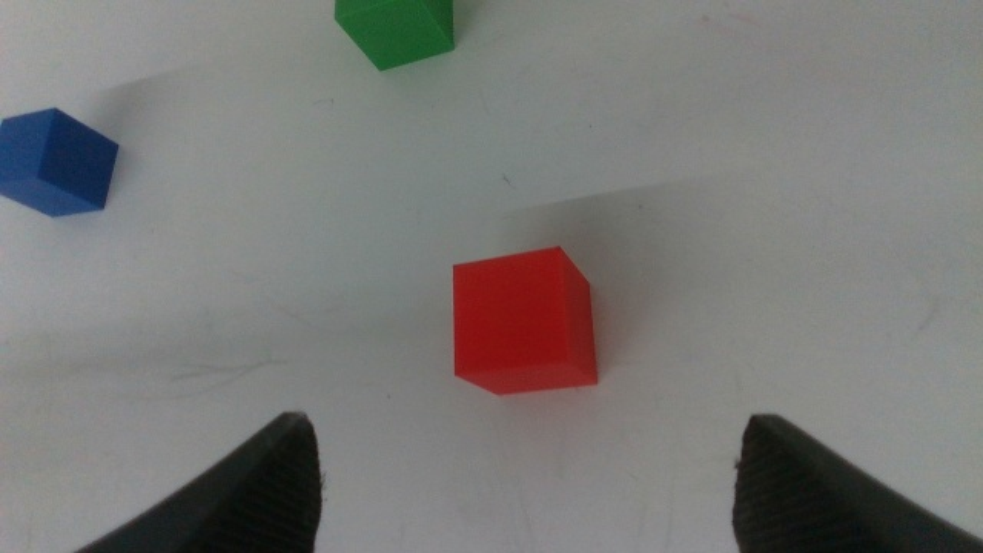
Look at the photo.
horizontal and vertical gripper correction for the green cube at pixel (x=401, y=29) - Left: 6 centimetres, then up: 7 centimetres.
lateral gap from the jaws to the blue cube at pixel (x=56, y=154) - Left: 29 centimetres.
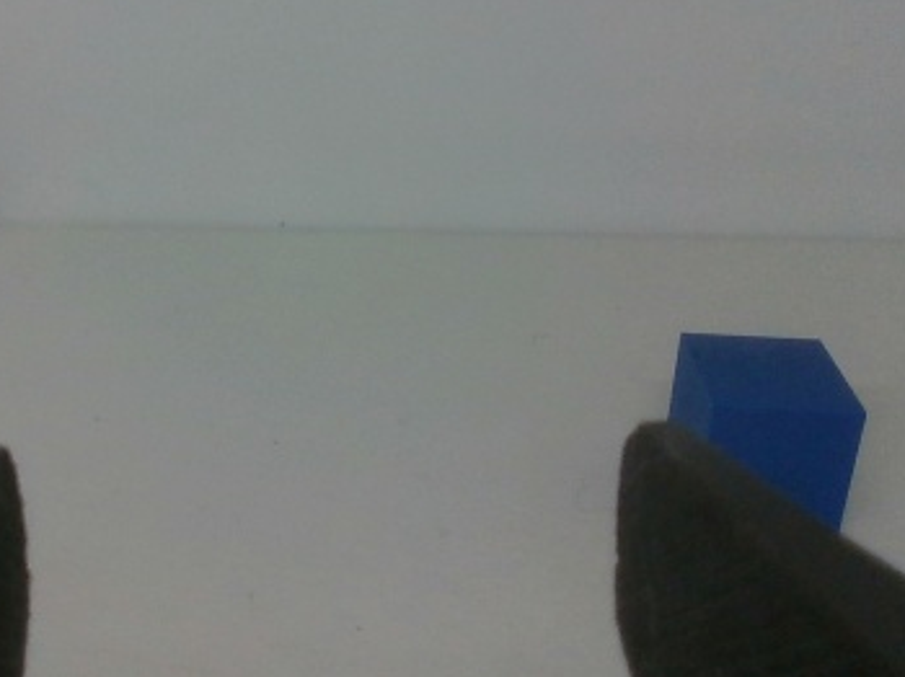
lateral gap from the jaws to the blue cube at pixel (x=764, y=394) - Right: 15 centimetres.
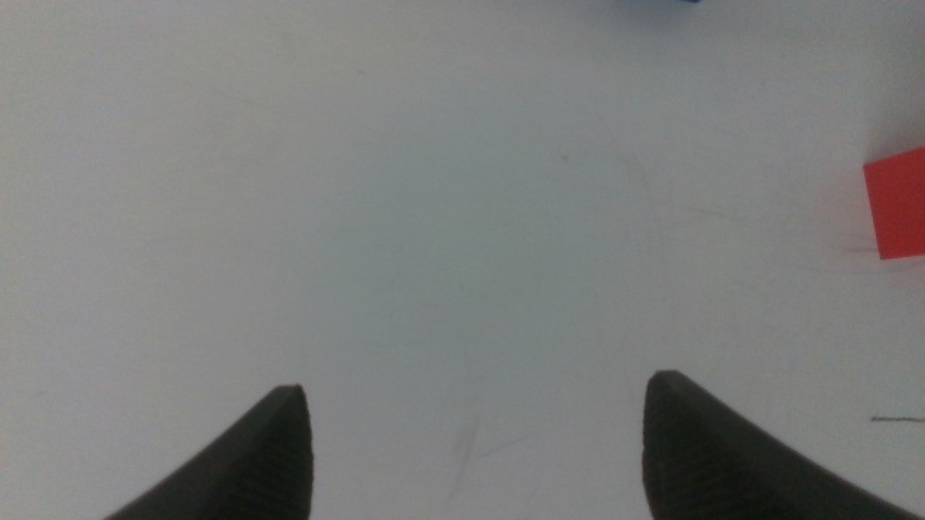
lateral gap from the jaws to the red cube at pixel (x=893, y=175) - Right: 21 centimetres.
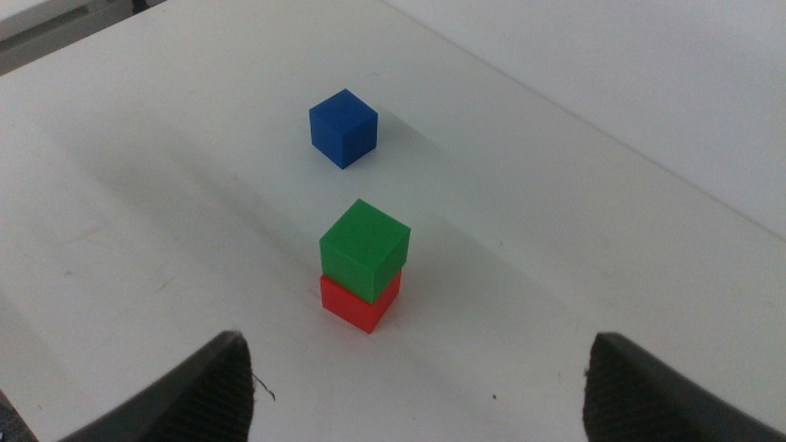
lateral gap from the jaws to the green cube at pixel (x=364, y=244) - Left: 3 centimetres.
